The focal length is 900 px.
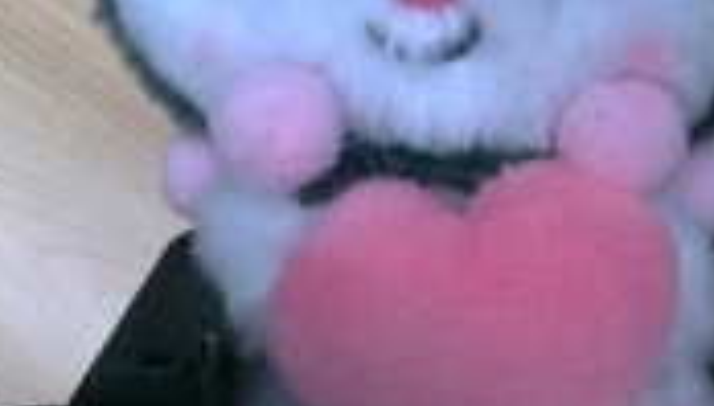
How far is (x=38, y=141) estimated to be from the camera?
0.277 m

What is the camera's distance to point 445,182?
68mm

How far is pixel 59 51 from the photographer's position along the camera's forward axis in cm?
27.7

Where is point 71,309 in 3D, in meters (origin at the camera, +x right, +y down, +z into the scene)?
(-0.087, 0.033, 0.274)

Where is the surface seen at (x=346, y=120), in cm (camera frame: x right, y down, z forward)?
(-0.1, -0.6, 6.8)

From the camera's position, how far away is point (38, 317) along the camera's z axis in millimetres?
275

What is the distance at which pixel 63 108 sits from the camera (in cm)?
27.6

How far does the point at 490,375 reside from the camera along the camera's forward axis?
2.38 inches

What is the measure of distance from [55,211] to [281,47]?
0.224 meters

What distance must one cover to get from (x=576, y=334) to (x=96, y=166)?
23.5 cm

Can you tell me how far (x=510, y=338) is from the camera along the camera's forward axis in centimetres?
6.0

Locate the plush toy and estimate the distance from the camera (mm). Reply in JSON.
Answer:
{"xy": [465, 153], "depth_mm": 67}

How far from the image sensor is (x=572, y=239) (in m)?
0.062
